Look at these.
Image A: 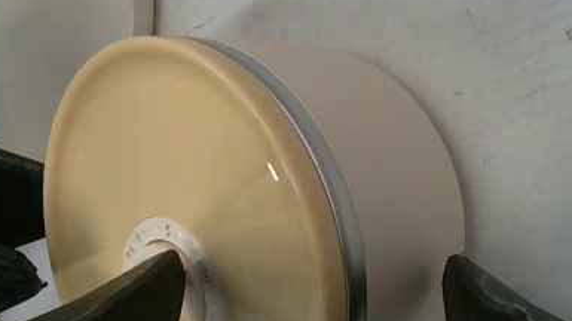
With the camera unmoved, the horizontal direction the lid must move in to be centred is right.
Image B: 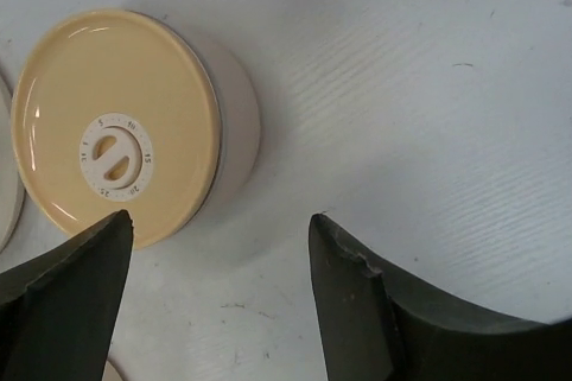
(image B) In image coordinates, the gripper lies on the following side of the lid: right.
